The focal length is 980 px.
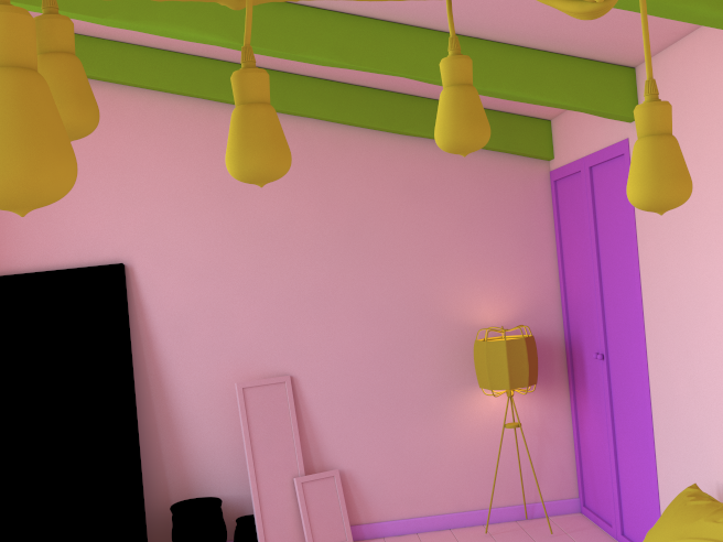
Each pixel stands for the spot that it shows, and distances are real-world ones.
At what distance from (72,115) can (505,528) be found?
6.23 m

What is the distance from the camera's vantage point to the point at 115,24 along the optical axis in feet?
17.4

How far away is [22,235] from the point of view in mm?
6998

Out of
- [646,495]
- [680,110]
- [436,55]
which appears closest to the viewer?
[680,110]

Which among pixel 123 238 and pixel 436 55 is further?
pixel 123 238

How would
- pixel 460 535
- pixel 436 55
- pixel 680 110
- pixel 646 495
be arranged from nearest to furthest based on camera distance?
pixel 680 110 → pixel 436 55 → pixel 646 495 → pixel 460 535

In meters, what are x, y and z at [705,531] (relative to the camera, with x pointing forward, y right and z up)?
(4.03, 1.45, -1.10)

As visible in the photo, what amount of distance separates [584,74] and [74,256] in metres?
3.77

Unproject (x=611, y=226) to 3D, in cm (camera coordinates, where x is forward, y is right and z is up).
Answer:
(609, 156, 28)

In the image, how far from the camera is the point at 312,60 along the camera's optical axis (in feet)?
17.5

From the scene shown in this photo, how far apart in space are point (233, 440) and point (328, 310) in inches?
46.4

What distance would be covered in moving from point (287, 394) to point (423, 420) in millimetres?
1031

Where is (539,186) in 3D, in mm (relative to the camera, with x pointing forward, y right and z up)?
(7285, 1323, 624)

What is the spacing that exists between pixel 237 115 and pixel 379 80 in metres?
5.44

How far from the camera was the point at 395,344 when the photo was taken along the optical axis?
23.6 feet

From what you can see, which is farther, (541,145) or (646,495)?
(541,145)

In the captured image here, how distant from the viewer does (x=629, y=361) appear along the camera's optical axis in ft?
19.6

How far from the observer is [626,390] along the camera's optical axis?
6068 mm

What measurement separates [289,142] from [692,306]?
131 inches

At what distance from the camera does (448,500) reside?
7.20 metres

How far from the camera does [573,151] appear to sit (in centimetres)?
668

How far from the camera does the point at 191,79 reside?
22.9 ft

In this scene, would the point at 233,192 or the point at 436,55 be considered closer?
the point at 436,55
